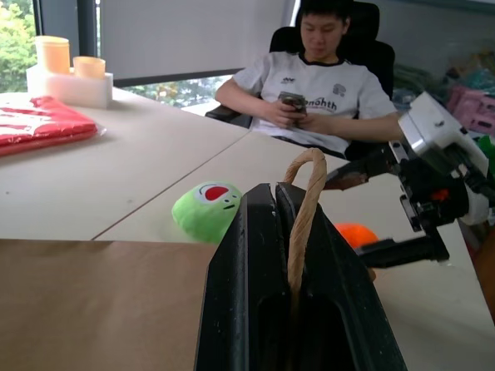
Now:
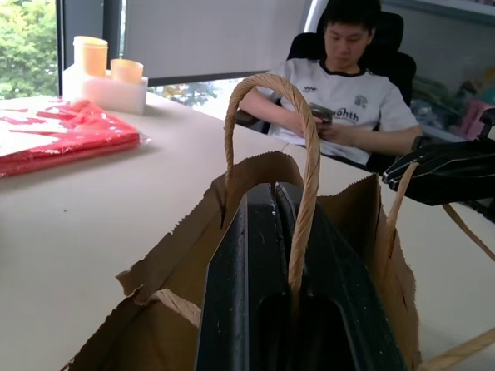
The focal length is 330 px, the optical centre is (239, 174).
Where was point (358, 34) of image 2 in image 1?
[331, 24]
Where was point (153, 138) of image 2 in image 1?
[112, 129]
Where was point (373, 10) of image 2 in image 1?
[345, 0]
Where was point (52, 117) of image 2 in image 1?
[9, 111]
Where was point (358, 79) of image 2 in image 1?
[336, 69]
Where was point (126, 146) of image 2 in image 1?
[80, 137]
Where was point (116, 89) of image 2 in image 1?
[78, 85]
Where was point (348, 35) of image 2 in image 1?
[321, 25]
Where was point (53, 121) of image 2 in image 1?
[9, 115]
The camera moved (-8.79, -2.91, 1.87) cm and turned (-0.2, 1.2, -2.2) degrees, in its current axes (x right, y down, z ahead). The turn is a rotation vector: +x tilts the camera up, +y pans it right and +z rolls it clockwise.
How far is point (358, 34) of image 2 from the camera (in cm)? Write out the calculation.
Match in image 1: (331, 24)
Lens distortion: small
Without the rotation = (331, 24) rotated by (0.2, -1.2, 2.2) degrees = (329, 27)
Disparity in x = 329 − 358 = -29 px
Pixels from centre = 329 − 239 = 90 px
Depth = (focal length × move right − pixels from centre × move ahead) ÷ disparity = (330 × (-8.79) − 90 × 1.87) ÷ (-29) = (-2900.7 − 168.3) ÷ (-29) = -3069 ÷ (-29) = 105.8 cm
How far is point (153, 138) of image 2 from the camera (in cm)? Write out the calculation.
Match in image 1: (112, 129)
Lens distortion: small
Without the rotation = (112, 129) rotated by (0.2, -1.2, 2.2) degrees = (106, 122)
Disparity in x = 106 − 153 = -47 px
Pixels from centre = 106 − 239 = -133 px
Depth = (focal length × move right − pixels from centre × move ahead) ÷ disparity = (330 × (-8.79) − (-133) × 1.87) ÷ (-47) = (-2900.7 − (-248.71)) ÷ (-47) = -2651.99 ÷ (-47) = 56.4 cm
